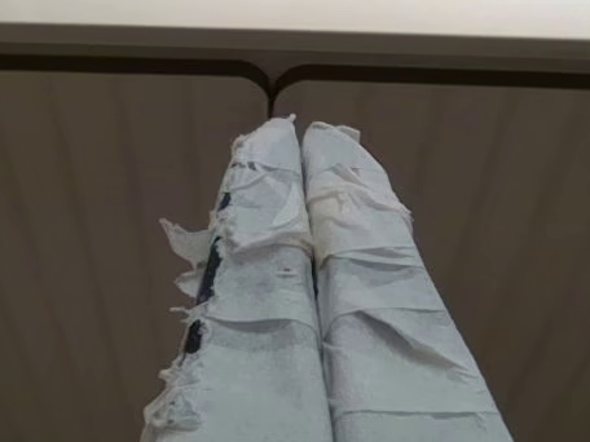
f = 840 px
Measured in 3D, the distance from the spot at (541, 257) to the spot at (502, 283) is 44 mm.
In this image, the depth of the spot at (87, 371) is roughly 850 mm.
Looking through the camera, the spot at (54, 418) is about 944 mm away.
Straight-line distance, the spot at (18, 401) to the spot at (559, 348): 565 mm.
